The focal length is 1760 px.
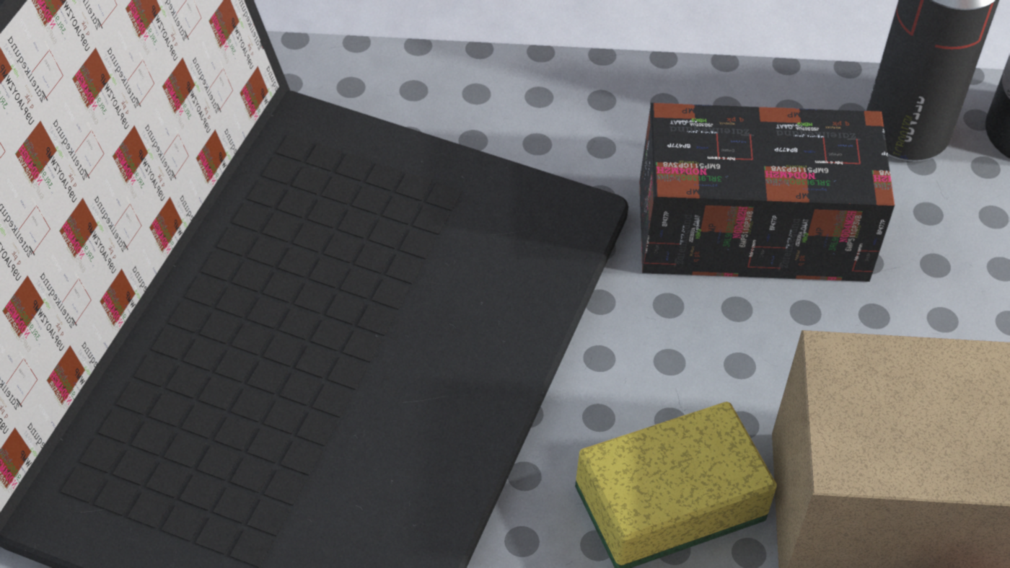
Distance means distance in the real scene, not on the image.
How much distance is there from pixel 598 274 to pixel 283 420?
0.647 ft

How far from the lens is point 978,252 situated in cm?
101.9

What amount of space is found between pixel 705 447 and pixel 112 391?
0.31 meters

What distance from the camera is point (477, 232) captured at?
3.284 feet

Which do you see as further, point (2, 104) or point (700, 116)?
point (700, 116)

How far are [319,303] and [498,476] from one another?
0.14m

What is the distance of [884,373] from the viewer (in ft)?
2.78

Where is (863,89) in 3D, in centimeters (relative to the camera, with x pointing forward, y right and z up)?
(109.5, 22.2, 12.1)

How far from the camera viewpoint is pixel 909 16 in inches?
38.52

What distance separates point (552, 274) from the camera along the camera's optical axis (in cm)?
98.4

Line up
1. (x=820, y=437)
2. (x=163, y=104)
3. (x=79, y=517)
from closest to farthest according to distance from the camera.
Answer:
1. (x=820, y=437)
2. (x=79, y=517)
3. (x=163, y=104)

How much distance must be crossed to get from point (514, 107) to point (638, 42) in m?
1.06

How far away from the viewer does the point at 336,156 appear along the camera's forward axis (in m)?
1.03

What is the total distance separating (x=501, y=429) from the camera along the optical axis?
0.92 m

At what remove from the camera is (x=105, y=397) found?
0.93 meters

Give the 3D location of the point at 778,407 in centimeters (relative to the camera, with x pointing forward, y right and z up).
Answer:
(95.0, 14.7, -6.7)

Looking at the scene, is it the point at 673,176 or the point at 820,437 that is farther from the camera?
the point at 673,176
